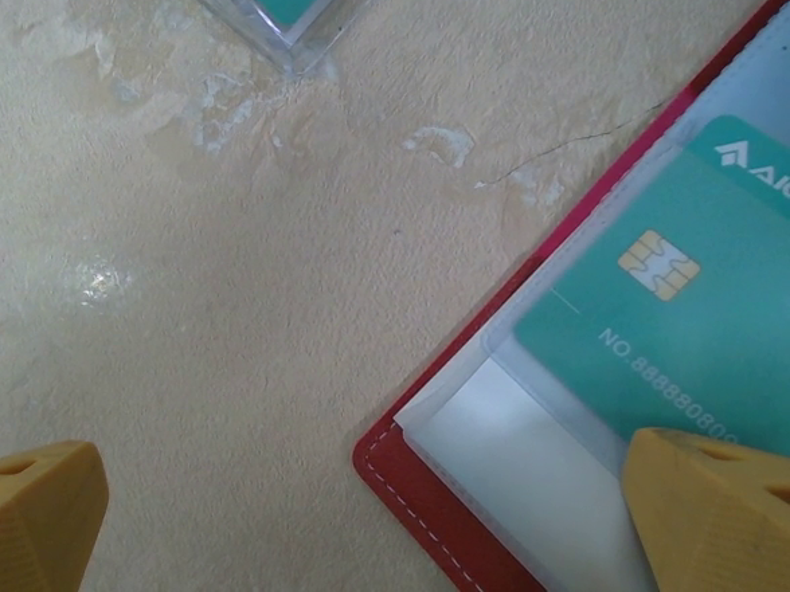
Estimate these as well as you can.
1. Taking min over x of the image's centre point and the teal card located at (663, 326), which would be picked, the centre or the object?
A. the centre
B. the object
A
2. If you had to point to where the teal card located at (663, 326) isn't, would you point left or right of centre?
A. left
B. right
A
